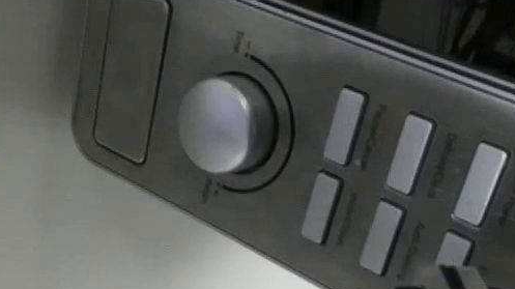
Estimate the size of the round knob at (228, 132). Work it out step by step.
Real size ≈ 3.2 cm
Edge pixels: (224, 75), (231, 174)
Apparent size = √((231 − 224)² + (174 − 75)²) = 99 px
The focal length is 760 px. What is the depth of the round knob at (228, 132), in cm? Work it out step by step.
Distance = focal length × real size / apparent size = 760 × 3.2 / 99 = 24.6 cm
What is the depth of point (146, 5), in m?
0.267
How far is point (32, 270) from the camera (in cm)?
34.9
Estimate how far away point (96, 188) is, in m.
0.359
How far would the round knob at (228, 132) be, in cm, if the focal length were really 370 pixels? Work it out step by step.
Distance = focal length × real size / apparent size = 370 × 3.2 / 99 = 12.0 cm
